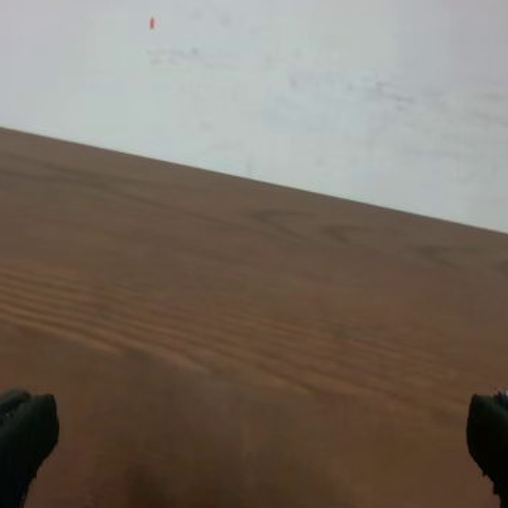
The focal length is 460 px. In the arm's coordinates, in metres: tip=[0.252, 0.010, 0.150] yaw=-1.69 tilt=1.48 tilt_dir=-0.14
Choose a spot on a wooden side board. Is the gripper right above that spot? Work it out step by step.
Wooden side board: pixel (264, 329)
Going straight down, the gripper lands: below the image
Offset right in the image ~ 0.032 m
Offset up in the image ~ 0.232 m
Image right, in the arm's axes = (cos(yaw), sin(yaw)) = (cos(-1.69), sin(-1.69)) = (-0.119, -0.993)
Image up, in the arm's axes = (-sin(yaw), cos(yaw)) = (0.993, -0.119)
Move = offset right * image right + offset up * image up = 0.032 * (-0.119, -0.993) + 0.232 * (0.993, -0.119) = (0.227, -0.059) m
Target = tip + move = (0.252, 0.010) + (0.227, -0.059) = (0.479, -0.049) m
Distance to move = sqrt(0.227**2 + (-0.059)**2) = 0.235 m
Lined up (within 0.02 m)? 0.235 >= 0.02, so no
